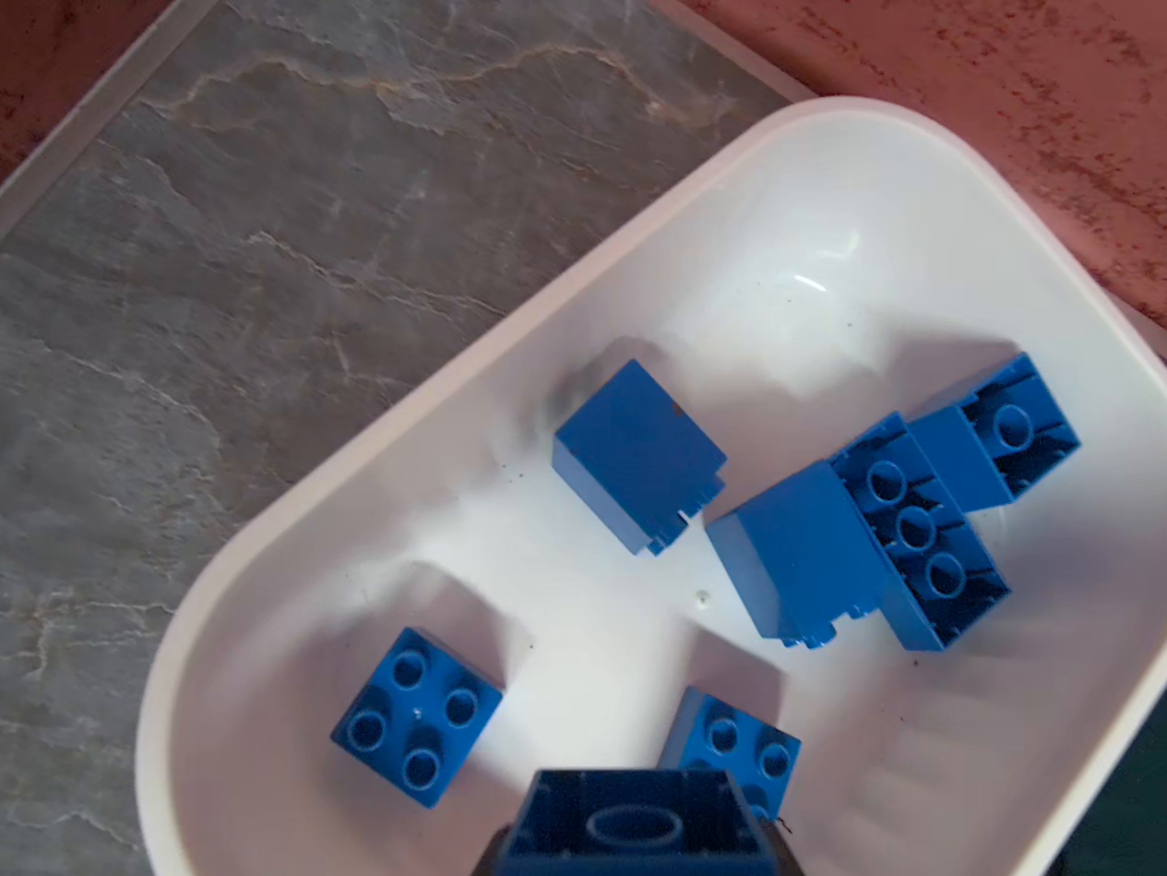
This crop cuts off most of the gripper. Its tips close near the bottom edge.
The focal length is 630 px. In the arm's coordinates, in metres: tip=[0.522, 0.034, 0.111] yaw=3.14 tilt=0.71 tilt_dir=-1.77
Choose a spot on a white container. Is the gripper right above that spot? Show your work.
White container: pixel (712, 174)
Where the gripper would land: (628, 863)
Offset right in the image ≈ 0.027 m
Offset up in the image ≈ 0.137 m
Image right, in the arm's axes = (cos(yaw), sin(yaw)) = (cos(3.14), sin(3.14)) = (-1.000, 0.002)
Image up, in the arm's axes = (-sin(yaw), cos(yaw)) = (-0.002, -1.000)
Move = offset right × image right + offset up × image up = 0.027 × (-1.000, 0.002) + 0.137 × (-0.002, -1.000) = (-0.027, -0.137) m
Target = tip + move = (0.522, 0.034) + (-0.027, -0.137) = (0.495, -0.103) m
Length of the move = √((-0.027)² + (-0.137)²) = 0.140 m
Lined up (within 0.02 m)? 0.140 ≥ 0.02, so no
